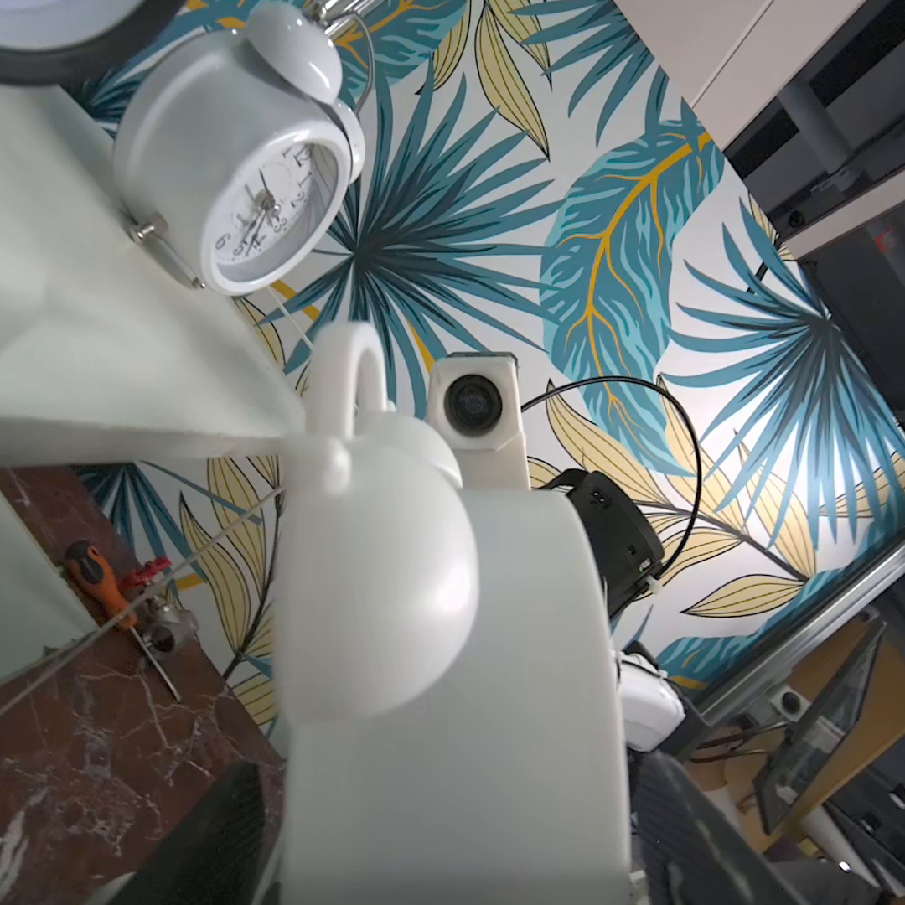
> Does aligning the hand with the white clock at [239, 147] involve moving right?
No
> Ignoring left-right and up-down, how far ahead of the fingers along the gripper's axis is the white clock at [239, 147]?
6.2 in
